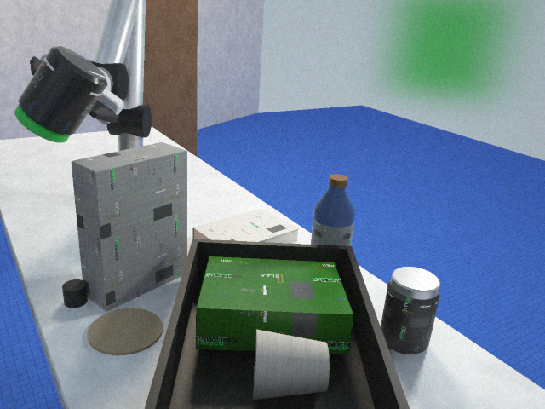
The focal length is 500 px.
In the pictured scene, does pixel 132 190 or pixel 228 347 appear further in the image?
pixel 132 190

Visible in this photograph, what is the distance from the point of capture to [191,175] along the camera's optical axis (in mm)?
1306

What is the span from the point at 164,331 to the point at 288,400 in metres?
0.21

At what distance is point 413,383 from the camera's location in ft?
2.10

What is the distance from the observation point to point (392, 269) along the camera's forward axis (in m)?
2.71

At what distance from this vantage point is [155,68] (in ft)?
7.67

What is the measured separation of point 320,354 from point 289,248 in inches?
10.06

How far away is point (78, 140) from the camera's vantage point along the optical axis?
1.53 metres

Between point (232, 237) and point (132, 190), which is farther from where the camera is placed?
point (232, 237)

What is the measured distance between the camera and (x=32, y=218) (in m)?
1.01

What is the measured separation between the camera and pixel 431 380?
64.8 centimetres

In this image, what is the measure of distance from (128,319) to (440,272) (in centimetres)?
229.5

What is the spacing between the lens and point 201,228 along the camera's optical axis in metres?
0.95

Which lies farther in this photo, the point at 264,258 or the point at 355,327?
the point at 264,258

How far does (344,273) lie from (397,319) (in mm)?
159

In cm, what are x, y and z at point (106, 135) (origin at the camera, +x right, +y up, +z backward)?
(-53.2, 22.2, -160.0)

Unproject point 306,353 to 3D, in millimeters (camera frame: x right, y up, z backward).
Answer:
(38, -170, -573)

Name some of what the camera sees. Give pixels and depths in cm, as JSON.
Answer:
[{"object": "book", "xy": [249, 228], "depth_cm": 96.6}, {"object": "box", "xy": [272, 303], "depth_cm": 64.9}, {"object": "jar", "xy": [410, 309], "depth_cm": 66.0}]
